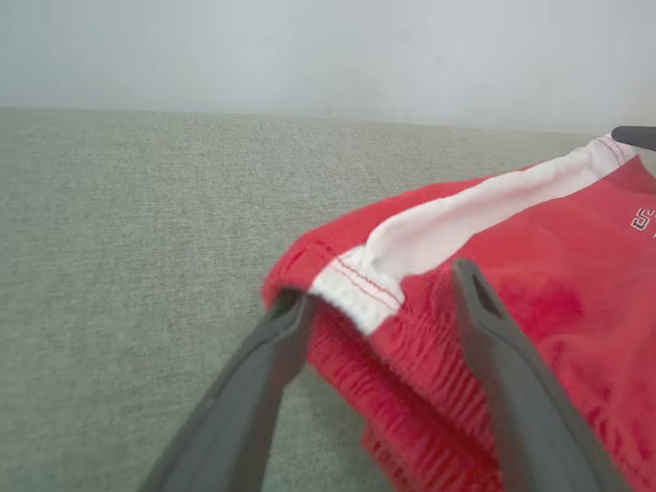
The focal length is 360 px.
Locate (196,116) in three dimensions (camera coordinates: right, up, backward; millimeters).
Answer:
(-84, 84, -246)

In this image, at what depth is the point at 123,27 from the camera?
329mm

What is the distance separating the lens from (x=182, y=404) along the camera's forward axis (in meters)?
0.112

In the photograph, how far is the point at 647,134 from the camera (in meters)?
0.218

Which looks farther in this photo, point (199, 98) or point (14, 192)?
point (199, 98)

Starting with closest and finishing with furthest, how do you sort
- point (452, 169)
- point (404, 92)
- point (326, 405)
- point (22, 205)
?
point (326, 405) < point (22, 205) < point (452, 169) < point (404, 92)

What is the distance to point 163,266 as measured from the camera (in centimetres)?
14.8

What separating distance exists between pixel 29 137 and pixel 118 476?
183mm

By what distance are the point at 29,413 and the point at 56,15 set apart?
34.2cm

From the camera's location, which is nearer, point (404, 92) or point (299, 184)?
point (299, 184)

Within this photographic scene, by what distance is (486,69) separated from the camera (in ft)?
1.387

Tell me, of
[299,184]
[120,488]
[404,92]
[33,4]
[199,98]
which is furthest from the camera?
[404,92]

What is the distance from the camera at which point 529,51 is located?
41.5 centimetres

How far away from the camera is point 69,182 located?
176mm

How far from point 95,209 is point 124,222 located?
0.016 m

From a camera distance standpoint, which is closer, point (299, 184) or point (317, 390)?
point (317, 390)

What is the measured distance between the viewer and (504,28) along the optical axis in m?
0.390

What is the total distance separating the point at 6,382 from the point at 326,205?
13.8cm

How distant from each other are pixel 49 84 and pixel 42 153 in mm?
215

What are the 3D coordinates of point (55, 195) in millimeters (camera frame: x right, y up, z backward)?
(-117, 22, -168)

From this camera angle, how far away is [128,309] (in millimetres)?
133

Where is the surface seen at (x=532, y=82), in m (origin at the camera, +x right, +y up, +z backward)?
(0.275, 0.224, -0.447)

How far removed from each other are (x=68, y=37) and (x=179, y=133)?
0.647 ft
